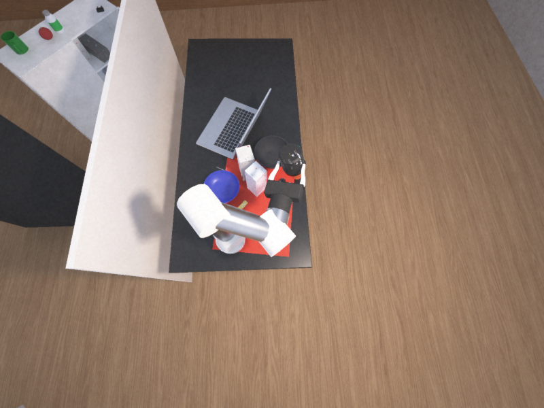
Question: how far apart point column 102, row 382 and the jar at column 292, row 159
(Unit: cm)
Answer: 199 cm.

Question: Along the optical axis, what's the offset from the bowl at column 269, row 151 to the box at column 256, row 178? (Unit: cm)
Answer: -26 cm.

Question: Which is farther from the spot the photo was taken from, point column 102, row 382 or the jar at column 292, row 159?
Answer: Point column 102, row 382.

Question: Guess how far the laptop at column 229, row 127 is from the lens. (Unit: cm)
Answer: 138 cm.

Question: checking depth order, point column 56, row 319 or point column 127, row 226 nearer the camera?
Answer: Point column 127, row 226.

